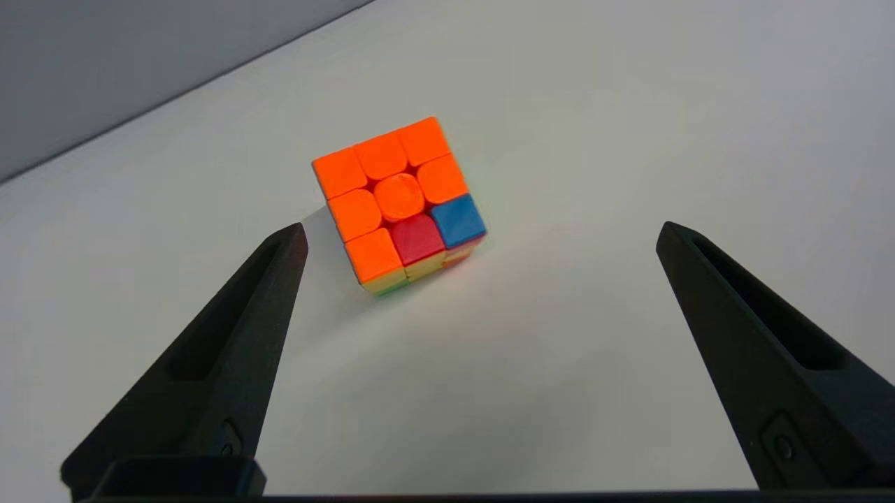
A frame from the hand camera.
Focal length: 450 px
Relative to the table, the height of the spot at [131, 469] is 174 mm.
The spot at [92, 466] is 173 mm above the table.
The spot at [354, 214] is 63 mm above the table.
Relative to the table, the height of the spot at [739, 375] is 156 mm.
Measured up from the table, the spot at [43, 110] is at 32 mm.
